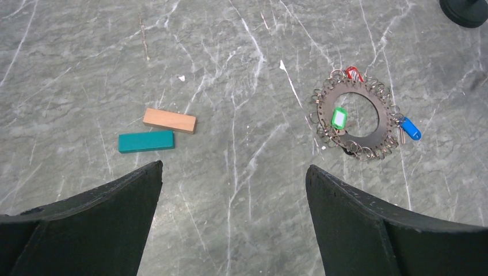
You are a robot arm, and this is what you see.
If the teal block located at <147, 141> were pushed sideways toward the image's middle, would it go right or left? right
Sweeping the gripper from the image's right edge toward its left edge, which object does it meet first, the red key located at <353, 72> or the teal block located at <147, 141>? the red key
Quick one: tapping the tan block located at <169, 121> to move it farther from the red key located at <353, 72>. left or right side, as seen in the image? right
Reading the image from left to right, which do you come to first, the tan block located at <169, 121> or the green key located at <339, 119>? the tan block
